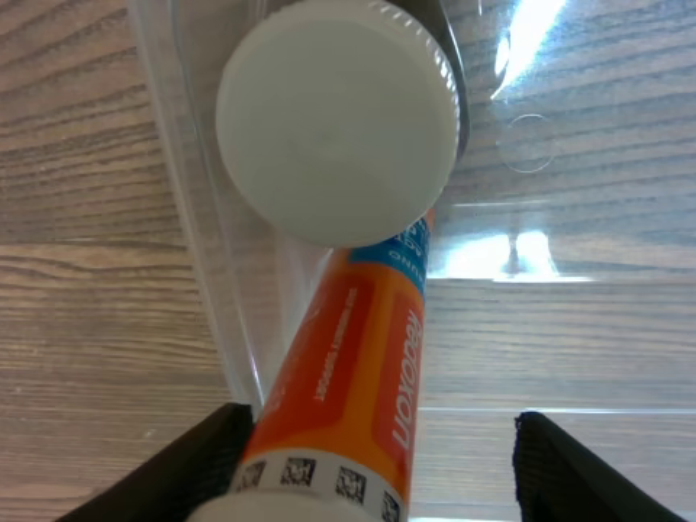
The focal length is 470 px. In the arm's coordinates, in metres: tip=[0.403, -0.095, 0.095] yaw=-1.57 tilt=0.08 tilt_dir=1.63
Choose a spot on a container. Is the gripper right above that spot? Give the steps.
Container: pixel (635, 263)
Where the gripper would land: (401, 233)
Error right in the image ≈ 0.093 m
Error up in the image ≈ -0.009 m
Image right, in the arm's axes = (cos(yaw), sin(yaw)) = (cos(-1.57), sin(-1.57)) = (0.001, -1.000)
Image up, in the arm's axes = (-sin(yaw), cos(yaw)) = (1.000, 0.001)
Move = error right * image right + error up * image up = 0.093 * (0.001, -1.000) + (-0.009) * (1.000, 0.001) = (-0.009, -0.093) m
Goal = tip + move = (0.403, -0.095) + (-0.009, -0.093) = (0.394, -0.188) m
Length of the move = sqrt((-0.009)^2 + (-0.093)^2) = 0.093 m
Lined up (within 0.02 m)? 0.093 >= 0.02, so no
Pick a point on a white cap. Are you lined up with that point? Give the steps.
White cap: pixel (337, 135)
Where the gripper would land: (401, 233)
Error right in the image ≈ -0.006 m
Error up in the image ≈ 0.058 m
Image right, in the arm's axes = (cos(yaw), sin(yaw)) = (cos(-1.57), sin(-1.57)) = (0.001, -1.000)
Image up, in the arm's axes = (-sin(yaw), cos(yaw)) = (1.000, 0.001)
Move = error right * image right + error up * image up = -0.006 * (0.001, -1.000) + 0.058 * (1.000, 0.001) = (0.058, 0.006) m
Goal = tip + move = (0.403, -0.095) + (0.058, 0.006) = (0.461, -0.089) m
Length of the move = sqrt(0.058^2 + 0.006^2) = 0.058 m
Lined up (within 0.02 m)? 0.058 >= 0.02, so no
